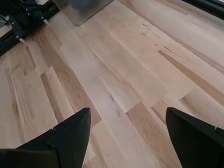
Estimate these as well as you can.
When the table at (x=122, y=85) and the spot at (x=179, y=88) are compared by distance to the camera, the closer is the spot at (x=179, y=88).
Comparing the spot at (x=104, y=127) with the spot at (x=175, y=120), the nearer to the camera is the spot at (x=175, y=120).
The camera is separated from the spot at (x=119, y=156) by 27.9cm.
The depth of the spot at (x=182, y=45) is 33.7cm.
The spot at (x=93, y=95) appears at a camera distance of 36.1cm.
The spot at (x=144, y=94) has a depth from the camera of 31.7cm.
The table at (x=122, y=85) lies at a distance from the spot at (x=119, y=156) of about 13.9cm.
